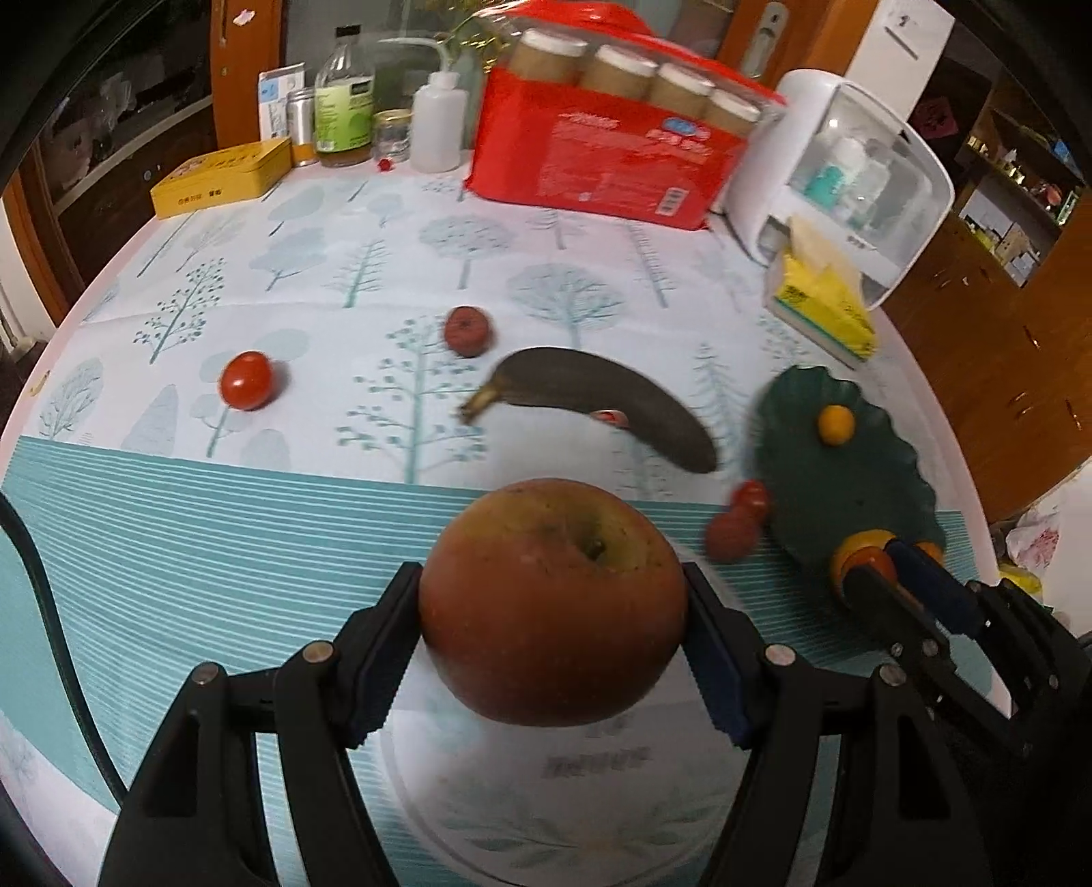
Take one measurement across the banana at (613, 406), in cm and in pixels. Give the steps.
Physical size ≈ 12.5 cm
Endpoints: (489, 380), (702, 426)
Size in pixels = √((702 − 489)² + (426 − 380)²) = 218 px
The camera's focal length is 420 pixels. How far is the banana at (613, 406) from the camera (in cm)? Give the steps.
Distance from the camera = focal length × physical size / size in pixels = 420 × 12.5 / 218 = 24.1 cm
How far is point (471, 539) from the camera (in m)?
0.090
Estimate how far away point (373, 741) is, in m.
0.142
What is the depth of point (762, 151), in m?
0.349
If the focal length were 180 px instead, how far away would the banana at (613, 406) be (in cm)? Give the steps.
Distance from the camera = focal length × physical size / size in pixels = 180 × 12.5 / 218 = 10.3 cm
